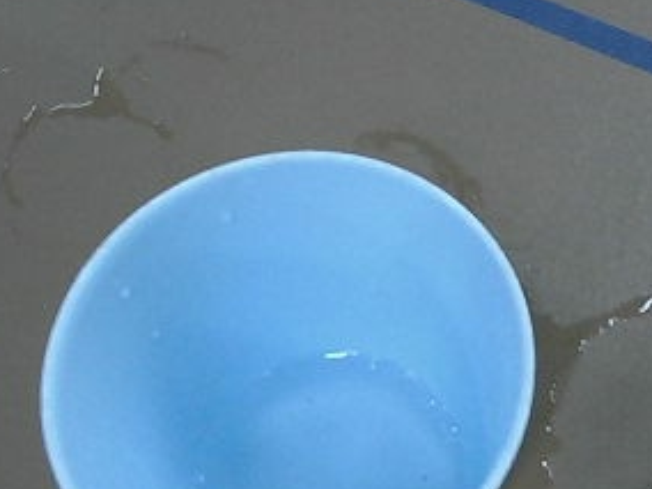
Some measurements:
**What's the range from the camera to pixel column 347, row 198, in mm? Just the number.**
188

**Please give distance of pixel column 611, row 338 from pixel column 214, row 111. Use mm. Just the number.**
124

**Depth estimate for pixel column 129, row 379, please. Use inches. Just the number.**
7.6

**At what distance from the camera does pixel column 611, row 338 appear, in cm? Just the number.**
24.9

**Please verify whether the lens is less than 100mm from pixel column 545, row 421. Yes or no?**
no

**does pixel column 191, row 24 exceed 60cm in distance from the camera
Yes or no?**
no

